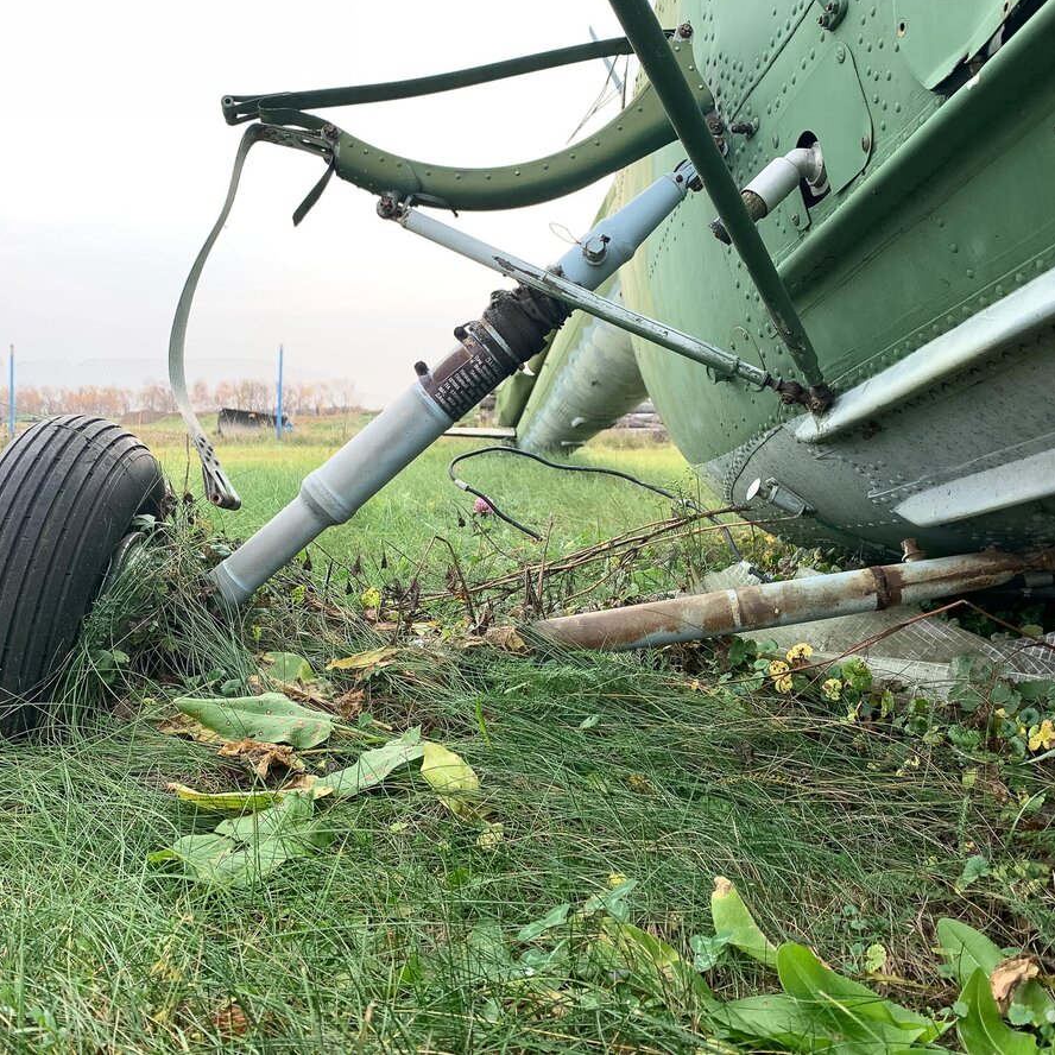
[request] Ignore everything else; how wide is the metal bracket located at (x=492, y=181)?
A: 1 cm
B: 4 cm
C: 2 cm
D: 7 cm
[reply] D
[request] Does the diagonal brace rod located at (x=582, y=299) fit in 1.3 cm of space side to side?
A: No
B: Yes
[reply] A
[request] wondering how long the grey shock absorber strut located at (x=443, y=391) is
A: 223 cm
B: 55 cm
C: 111 cm
D: 27 cm
[reply] C
[request] How long is the metal bracket located at (x=492, y=181) in actual size?
A: 150 cm
B: 82 cm
C: 45 cm
[reply] B
